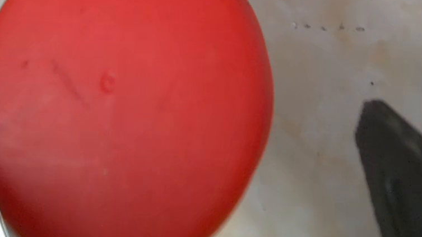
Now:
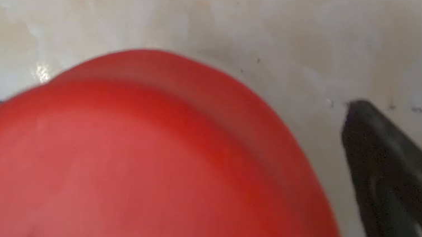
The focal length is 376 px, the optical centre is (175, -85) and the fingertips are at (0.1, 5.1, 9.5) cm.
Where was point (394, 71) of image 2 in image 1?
[344, 1]
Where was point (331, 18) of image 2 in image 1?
out of view
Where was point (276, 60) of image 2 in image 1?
out of view
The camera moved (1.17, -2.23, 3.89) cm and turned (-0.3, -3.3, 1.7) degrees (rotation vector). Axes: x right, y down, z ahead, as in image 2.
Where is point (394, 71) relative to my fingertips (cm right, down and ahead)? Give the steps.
Match in image 1: (344, 1)
Lens distortion: small
Corrected for the turn = (344, 1) rotated by (0.3, 3.3, -1.7) degrees = (373, -4)
Parallax in y = -4 - 71 = -75 px
Pixels from centre = -4 - (-85) = 81 px
Depth = (focal length · move down - pixels from centre · move ahead) / parallax = (376 · (-2.23) - 81 · 3.89) / (-75) = (-838.48 - 315.09) / (-75) = -1153.57 / (-75) = 15.4 cm
Right of the camera ≈ 9.0 cm
Down from the camera ≈ 5.9 cm
Offset = (right, down, depth) - fingertips = (9.0, 5.9, 15.4) - (0.1, 5.1, 9.5) = (8.9, 0.8, 5.9) cm
If I closed now, would that point be between the fingertips? no
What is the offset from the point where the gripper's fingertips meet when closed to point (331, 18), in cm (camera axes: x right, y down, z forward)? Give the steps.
Match in image 1: out of view, so can't triangulate
Estimated depth ≈ 16.9 cm
Right of the camera ≈ 7.0 cm
Down from the camera ≈ 4.3 cm
Offset = (right, down, depth) - fingertips = (7.0, 4.3, 16.9) - (0.1, 5.1, 9.5) = (6.9, -0.8, 7.4) cm
If I closed now, would that point be between the fingertips? no
